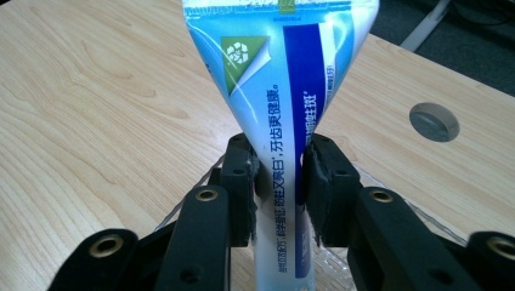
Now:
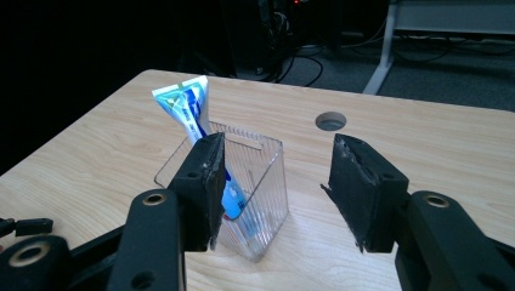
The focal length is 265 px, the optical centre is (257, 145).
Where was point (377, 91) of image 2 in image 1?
[416, 48]
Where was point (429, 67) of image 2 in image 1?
[483, 33]
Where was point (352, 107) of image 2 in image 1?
[470, 106]
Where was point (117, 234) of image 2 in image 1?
on the gripper
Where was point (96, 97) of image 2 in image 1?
out of view
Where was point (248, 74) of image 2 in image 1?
out of view
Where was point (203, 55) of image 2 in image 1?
out of view
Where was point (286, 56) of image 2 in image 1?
out of view
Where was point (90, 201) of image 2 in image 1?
[28, 160]
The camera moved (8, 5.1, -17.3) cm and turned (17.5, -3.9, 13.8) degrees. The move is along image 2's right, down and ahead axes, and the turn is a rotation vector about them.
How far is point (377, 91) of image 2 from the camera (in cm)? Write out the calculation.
In image 1: (416, 48)
Lens distortion: small
With the camera's turn undone = (416, 48) rotated by (-17.5, 3.9, -13.8) degrees = (410, 95)
Disparity in x = 410 - 377 = 33 px
Pixels from centre = 410 - 257 = 153 px
Depth = (focal length · move right - pixels from centre · move ahead) / disparity = (265 · 8 - 153 · (-17.3)) / 33 = (2120 - (-2646.9)) / 33 = 4766.9 / 33 = 144.5 cm
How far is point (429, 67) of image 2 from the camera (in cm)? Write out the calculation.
In image 1: (483, 33)
Lens distortion: small
With the camera's turn undone = (483, 33) rotated by (-17.5, 3.9, -13.8) degrees = (466, 67)
Disparity in x = 466 - 429 = 37 px
Pixels from centre = 466 - 257 = 209 px
Depth = (focal length · move right - pixels from centre · move ahead) / disparity = (265 · 8 - 209 · (-17.3)) / 37 = (2120 - (-3615.7)) / 37 = 5735.7 / 37 = 155.0 cm
